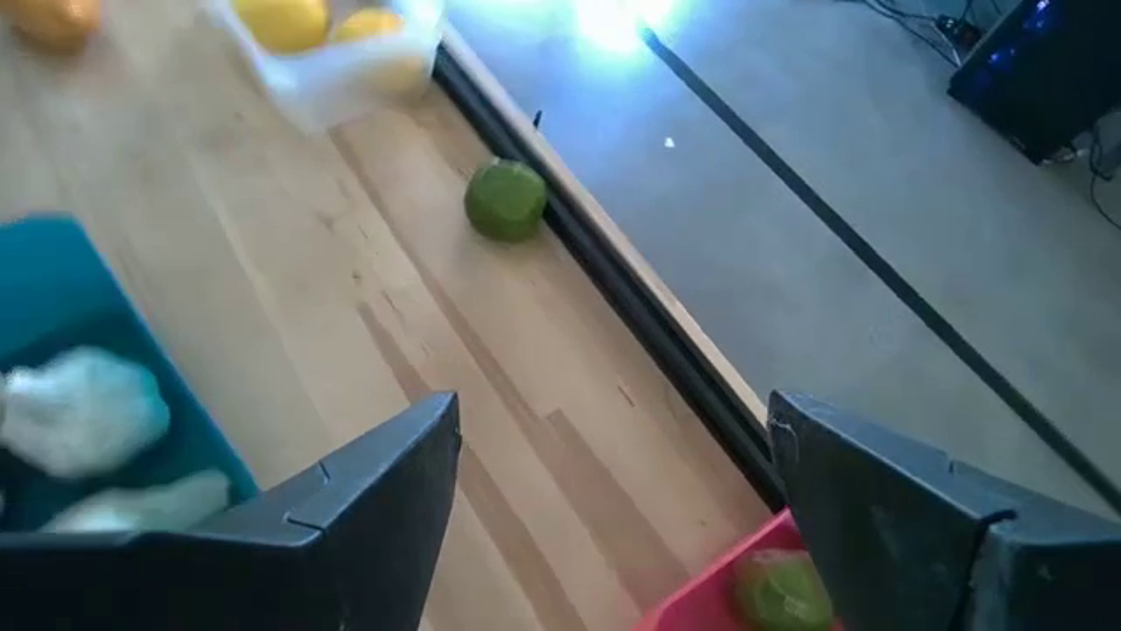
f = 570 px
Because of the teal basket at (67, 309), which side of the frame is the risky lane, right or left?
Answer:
left
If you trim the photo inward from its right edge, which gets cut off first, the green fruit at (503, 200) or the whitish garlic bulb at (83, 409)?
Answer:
the green fruit
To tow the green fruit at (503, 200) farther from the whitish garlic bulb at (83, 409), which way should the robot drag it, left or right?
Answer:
right
